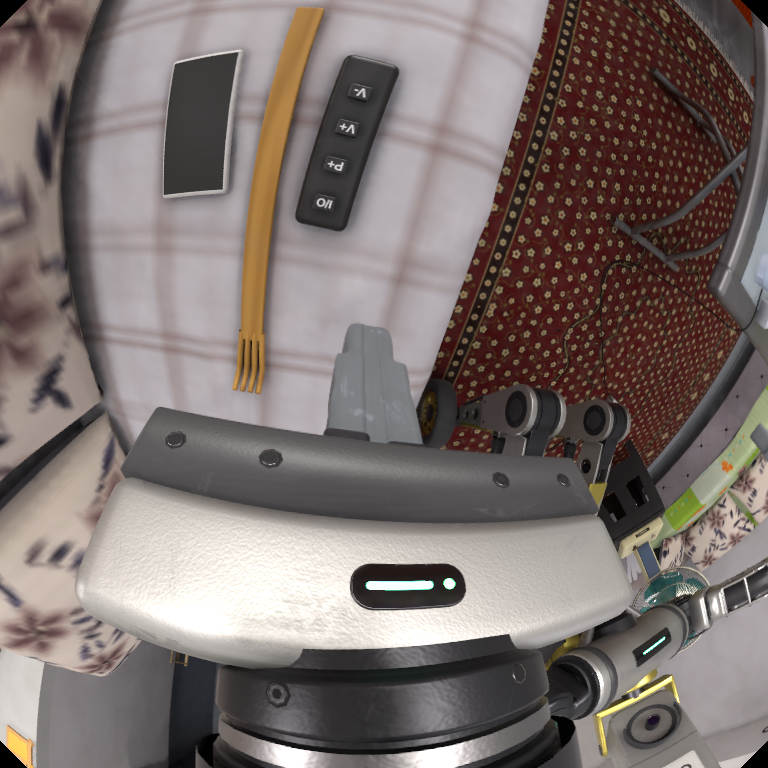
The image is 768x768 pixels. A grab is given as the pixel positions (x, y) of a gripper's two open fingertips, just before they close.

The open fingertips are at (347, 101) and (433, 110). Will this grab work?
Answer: No

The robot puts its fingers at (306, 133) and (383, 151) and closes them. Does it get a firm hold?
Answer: Yes

